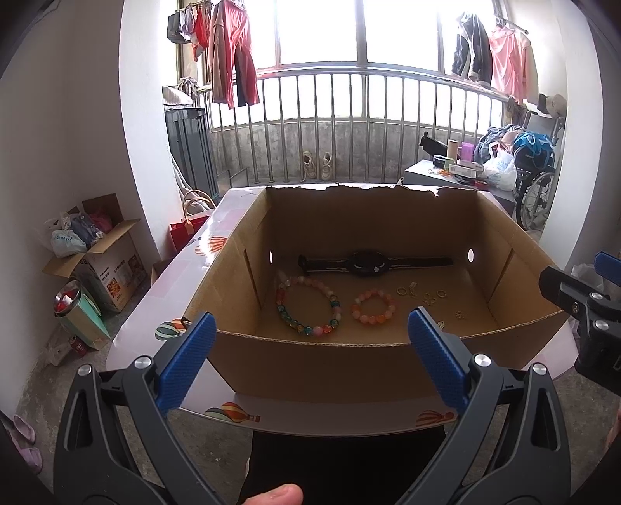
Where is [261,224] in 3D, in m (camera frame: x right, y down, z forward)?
(-0.058, -0.026, 0.266)

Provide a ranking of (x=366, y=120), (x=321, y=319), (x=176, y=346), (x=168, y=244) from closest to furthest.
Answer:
(x=176, y=346) < (x=321, y=319) < (x=168, y=244) < (x=366, y=120)

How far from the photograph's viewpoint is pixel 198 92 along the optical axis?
1689 millimetres

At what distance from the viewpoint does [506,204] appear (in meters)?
0.726

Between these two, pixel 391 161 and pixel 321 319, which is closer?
pixel 321 319

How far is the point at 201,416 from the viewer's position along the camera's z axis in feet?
0.509

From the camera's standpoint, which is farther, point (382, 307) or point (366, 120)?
point (366, 120)

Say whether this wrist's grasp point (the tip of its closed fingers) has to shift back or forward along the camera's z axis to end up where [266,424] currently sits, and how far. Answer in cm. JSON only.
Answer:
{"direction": "forward", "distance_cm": 2.4}

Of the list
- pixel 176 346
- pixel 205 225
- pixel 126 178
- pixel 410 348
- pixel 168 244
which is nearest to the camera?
pixel 176 346

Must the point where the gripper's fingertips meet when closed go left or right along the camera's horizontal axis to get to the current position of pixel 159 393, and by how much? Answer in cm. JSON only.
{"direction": "left", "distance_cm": 4.9}

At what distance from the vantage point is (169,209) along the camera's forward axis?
0.996 metres

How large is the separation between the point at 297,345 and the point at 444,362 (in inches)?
2.78

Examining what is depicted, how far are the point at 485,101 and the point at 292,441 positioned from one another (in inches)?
97.18

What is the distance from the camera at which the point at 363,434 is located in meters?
0.145

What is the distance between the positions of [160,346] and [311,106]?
198.5 cm

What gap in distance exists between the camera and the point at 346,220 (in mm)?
306

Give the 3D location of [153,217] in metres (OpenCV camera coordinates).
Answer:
(-0.707, -0.133, 0.887)

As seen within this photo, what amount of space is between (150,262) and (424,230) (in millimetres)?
1178

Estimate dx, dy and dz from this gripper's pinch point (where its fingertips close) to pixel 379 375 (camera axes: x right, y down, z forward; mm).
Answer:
(42, 46, 0)

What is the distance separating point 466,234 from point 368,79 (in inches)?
72.05

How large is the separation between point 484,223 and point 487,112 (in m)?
2.148

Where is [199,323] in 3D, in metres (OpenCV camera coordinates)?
(-0.050, 0.033, 0.093)

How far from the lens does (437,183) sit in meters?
0.912

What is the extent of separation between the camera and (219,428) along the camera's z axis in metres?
0.493

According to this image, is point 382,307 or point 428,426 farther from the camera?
point 382,307

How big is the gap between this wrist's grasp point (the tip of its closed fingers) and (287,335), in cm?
12.2

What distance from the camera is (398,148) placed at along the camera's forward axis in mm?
1833
